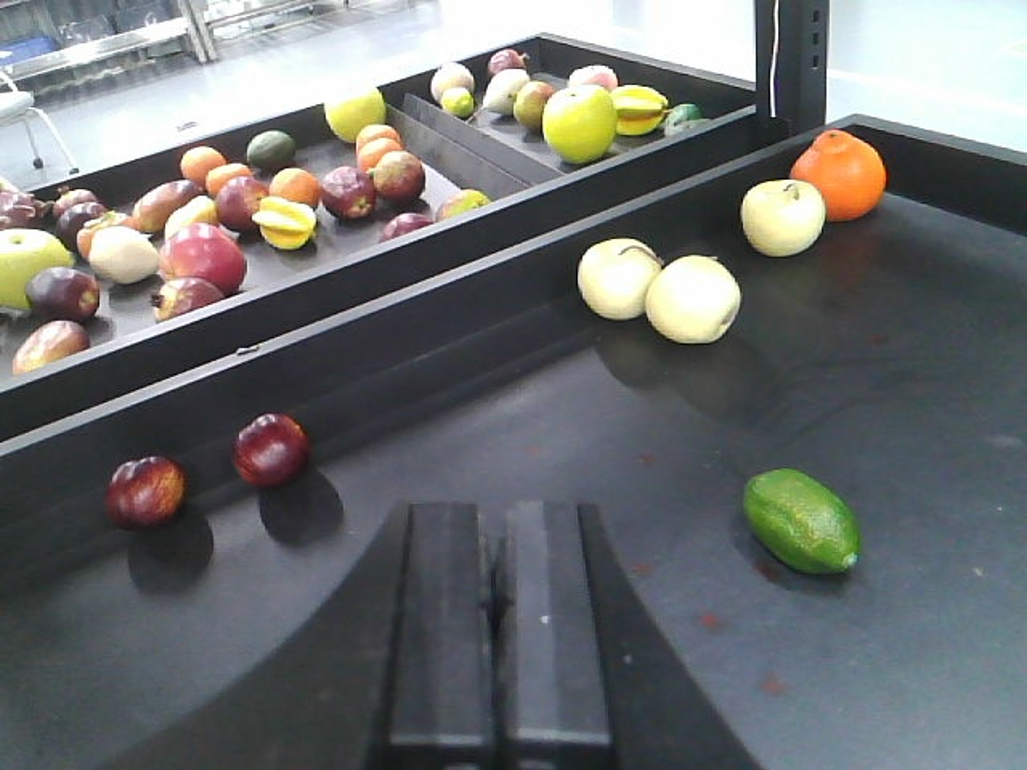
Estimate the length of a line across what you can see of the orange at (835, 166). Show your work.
Actual size ≈ 9.6 cm
Endpoints: (814, 141), (871, 208)
Apparent size = √((871 − 814)² + (208 − 141)²) = 88 px
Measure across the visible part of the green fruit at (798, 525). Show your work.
Actual size ≈ 5.5 cm
Endpoints: (772, 552), (832, 492)
Apparent size = √((832 − 772)² + (552 − 492)²) = 85 px
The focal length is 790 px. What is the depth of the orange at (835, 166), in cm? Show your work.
Depth = focal length × actual size / apparent size = 790 × 9.6 / 88 = 86.2 cm
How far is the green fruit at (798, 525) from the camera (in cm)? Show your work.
Depth = focal length × actual size / apparent size = 790 × 5.5 / 85 = 51.1 cm
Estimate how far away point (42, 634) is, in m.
0.612
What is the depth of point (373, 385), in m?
0.809
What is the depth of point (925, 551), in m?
0.517
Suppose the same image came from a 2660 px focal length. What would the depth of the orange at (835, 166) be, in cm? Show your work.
Depth = focal length × actual size / apparent size = 2660 × 9.6 / 88 = 290.2 cm
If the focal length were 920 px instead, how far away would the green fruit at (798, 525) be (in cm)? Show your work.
Depth = focal length × actual size / apparent size = 920 × 5.5 / 85 = 59.5 cm
